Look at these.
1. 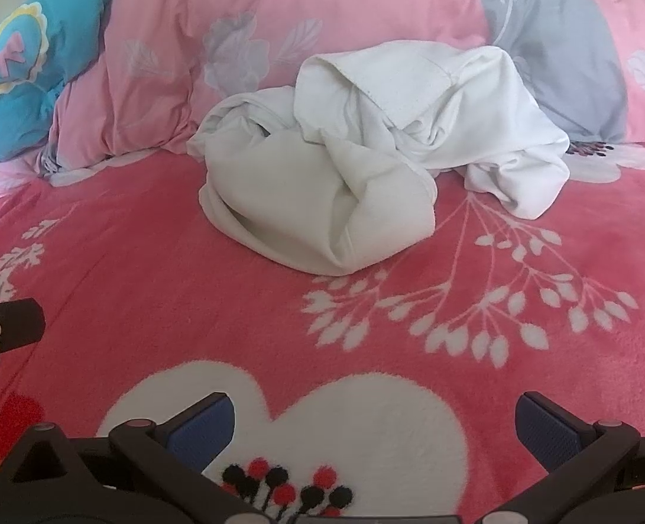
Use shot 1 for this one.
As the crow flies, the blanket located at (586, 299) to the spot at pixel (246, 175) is 0.259 metres.
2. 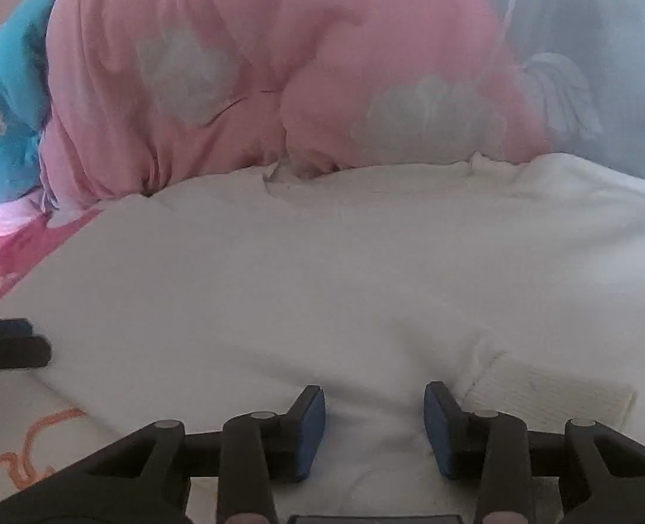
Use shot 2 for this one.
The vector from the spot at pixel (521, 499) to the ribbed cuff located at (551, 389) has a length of 0.065 metres.
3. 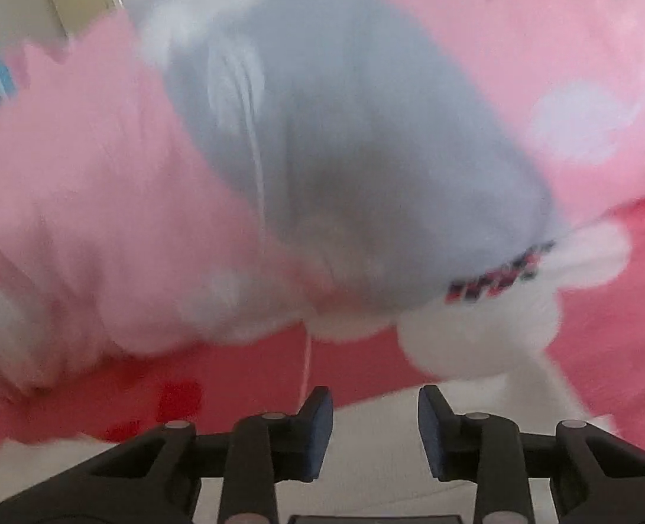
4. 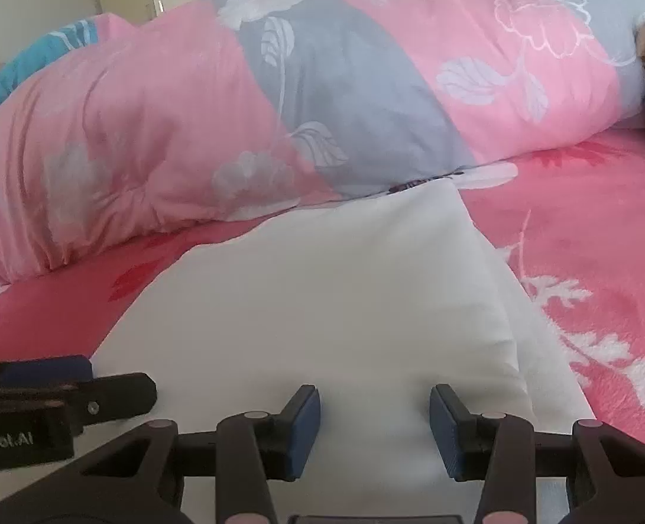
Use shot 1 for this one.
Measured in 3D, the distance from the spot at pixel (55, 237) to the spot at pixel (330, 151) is 0.292 metres.
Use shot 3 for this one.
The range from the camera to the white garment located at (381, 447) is 0.186 metres.
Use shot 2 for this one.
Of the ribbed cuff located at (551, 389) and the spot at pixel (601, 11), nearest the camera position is the ribbed cuff located at (551, 389).
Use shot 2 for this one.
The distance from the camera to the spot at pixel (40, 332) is 0.237 metres.
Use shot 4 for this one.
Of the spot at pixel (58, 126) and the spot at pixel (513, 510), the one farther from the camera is the spot at pixel (58, 126).
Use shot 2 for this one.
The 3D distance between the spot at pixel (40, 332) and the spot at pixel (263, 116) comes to 0.230 metres.
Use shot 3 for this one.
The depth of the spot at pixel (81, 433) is 0.309 metres.
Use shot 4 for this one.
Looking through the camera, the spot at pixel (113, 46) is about 0.410 metres away.
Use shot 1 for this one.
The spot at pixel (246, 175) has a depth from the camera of 0.334 metres.
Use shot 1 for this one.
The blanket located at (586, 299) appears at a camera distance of 0.241 metres.
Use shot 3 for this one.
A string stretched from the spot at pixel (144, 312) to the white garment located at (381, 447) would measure 0.190 metres.
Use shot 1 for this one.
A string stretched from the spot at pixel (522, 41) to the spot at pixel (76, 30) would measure 0.464 metres.
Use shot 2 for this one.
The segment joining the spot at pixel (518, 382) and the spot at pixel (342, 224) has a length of 0.160 metres.
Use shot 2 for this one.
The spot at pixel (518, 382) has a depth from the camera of 0.122 metres.
